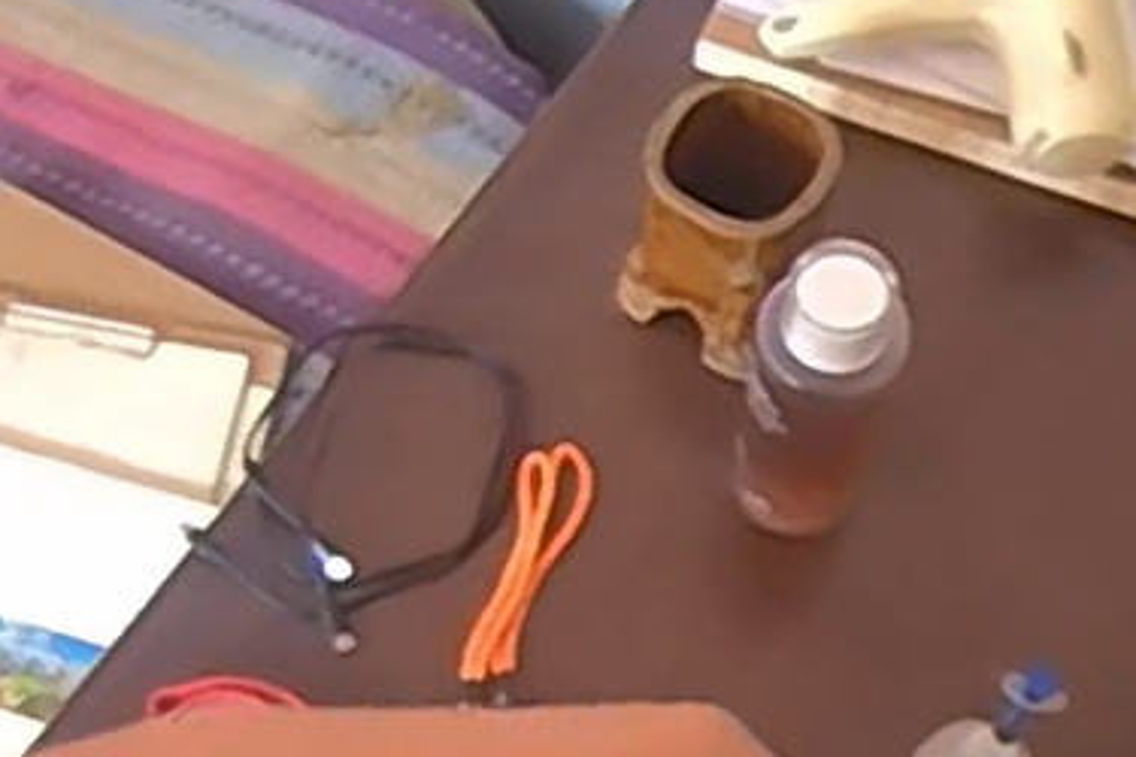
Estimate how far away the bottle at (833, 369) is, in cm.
87.1
